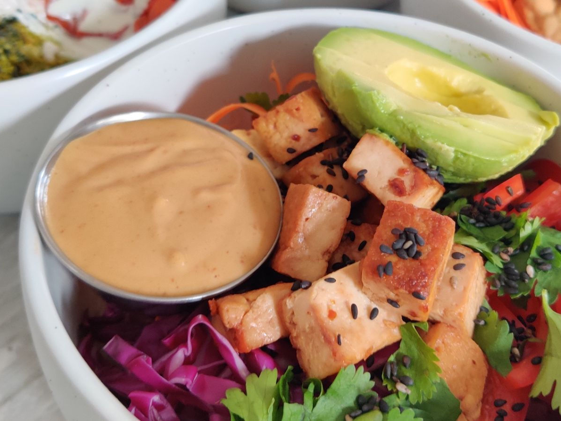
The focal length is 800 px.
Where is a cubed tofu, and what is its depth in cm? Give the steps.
Position in the image: (336, 323)
Endpoints: (289, 334), (397, 315)
Size in pixels = √((397 - 289)² + (334 - 315)²) = 110 px
True size ≈ 3.1 cm
Depth = focal length × true size / size in pixels = 800 × 3.1 / 110 = 22.5 cm
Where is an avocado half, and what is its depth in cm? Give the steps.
Position in the image: (429, 103)
Endpoints: (313, 52), (537, 148)
Size in pixels = √((537 - 313)² + (148 - 52)²) = 244 px
True size ≈ 7.7 cm
Depth = focal length × true size / size in pixels = 800 × 7.7 / 244 = 25.2 cm
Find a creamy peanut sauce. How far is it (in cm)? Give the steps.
Position in the image: (162, 206)
Endpoints: (46, 194), (278, 220)
Size in pixels = √((278 - 46)² + (220 - 194)²) = 233 px
True size ≈ 7.1 cm
Depth = focal length × true size / size in pixels = 800 × 7.1 / 233 = 24.4 cm
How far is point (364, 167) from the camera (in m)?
0.246
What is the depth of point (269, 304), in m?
0.233
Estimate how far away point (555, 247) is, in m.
0.240
